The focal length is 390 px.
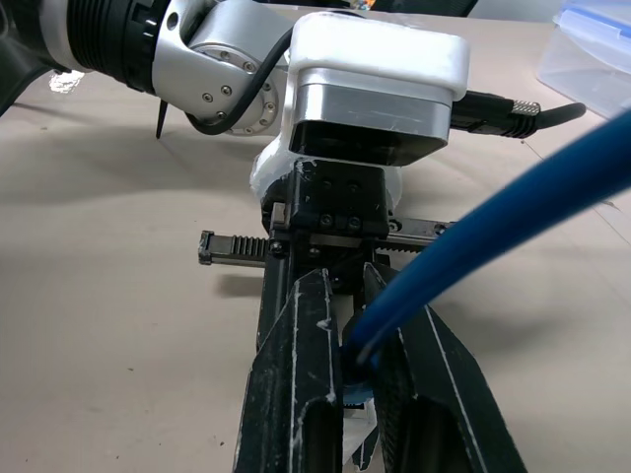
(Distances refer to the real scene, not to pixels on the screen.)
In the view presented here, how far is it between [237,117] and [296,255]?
0.257 feet

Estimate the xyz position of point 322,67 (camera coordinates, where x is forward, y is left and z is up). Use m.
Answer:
(0.092, -0.003, 0.040)

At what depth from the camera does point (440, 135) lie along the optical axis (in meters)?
0.097

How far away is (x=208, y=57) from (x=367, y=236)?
0.104 metres

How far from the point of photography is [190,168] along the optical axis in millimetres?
227

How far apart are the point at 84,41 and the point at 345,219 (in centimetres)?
14.3

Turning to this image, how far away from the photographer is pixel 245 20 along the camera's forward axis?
16.8cm

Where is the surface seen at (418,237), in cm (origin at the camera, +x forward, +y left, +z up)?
(15.0, -4.2, 0.0)

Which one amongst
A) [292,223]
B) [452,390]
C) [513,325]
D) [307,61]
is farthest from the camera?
[513,325]

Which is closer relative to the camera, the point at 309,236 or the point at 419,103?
the point at 419,103

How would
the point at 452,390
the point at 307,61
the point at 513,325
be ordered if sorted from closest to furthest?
1. the point at 452,390
2. the point at 307,61
3. the point at 513,325

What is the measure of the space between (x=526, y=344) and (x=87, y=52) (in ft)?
0.752

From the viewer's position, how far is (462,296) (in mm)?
176

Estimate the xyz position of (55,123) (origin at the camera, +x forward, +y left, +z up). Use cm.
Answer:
(25.1, 16.6, 7.4)

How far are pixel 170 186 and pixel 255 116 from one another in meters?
0.066

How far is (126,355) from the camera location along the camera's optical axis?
0.143 m

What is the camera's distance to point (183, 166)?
0.228m

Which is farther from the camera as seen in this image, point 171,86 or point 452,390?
point 171,86

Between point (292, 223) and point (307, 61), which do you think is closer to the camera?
point (307, 61)

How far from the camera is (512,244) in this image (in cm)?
4.8

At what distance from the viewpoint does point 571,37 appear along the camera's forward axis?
1.097ft

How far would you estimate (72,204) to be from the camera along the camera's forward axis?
0.199 metres

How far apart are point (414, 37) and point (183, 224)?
5.50 inches
